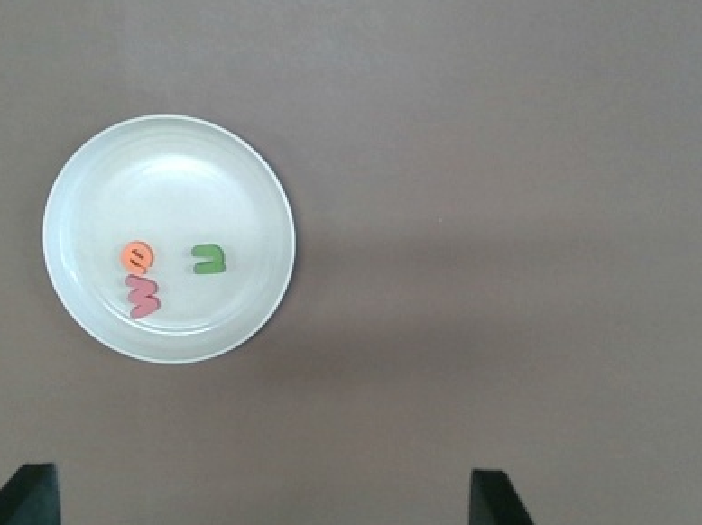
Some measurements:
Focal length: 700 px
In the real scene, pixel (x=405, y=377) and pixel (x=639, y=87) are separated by 0.303 meters, point to point.
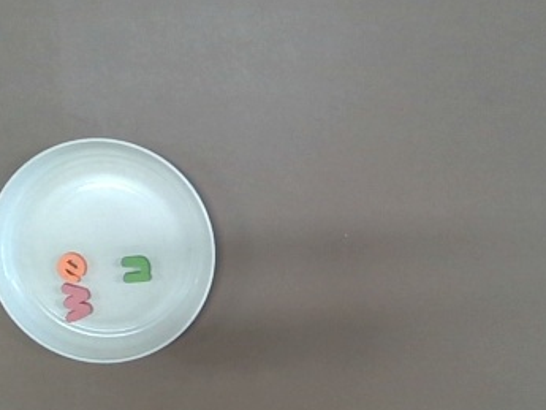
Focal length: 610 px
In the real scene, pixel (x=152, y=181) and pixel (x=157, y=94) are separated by 0.075 meters, point to point.
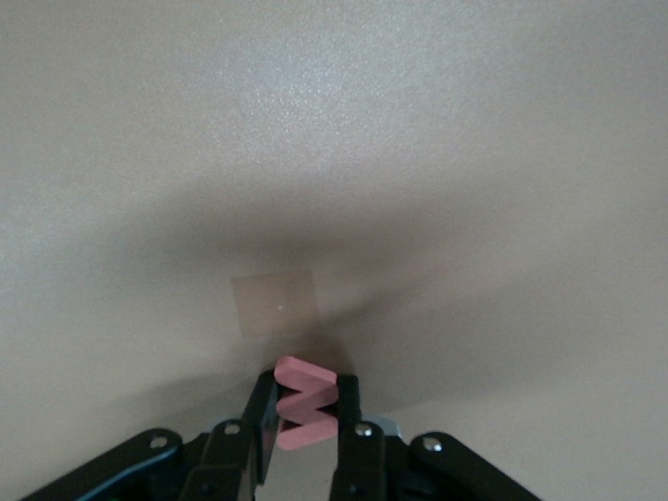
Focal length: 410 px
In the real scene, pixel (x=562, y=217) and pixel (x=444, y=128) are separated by 0.055 meters, point to point.
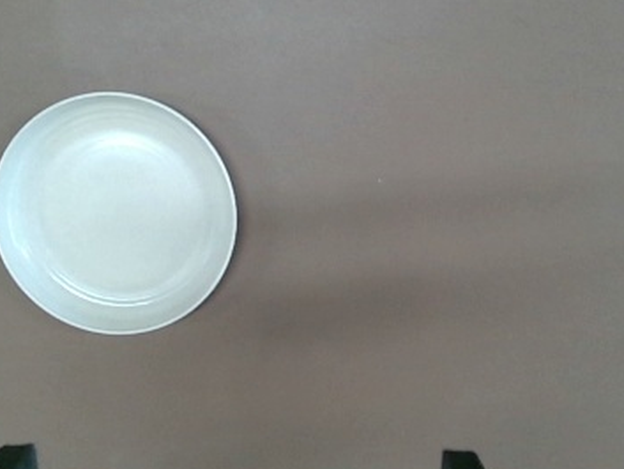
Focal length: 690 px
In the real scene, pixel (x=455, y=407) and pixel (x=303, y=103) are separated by 0.298 meters, point to point.
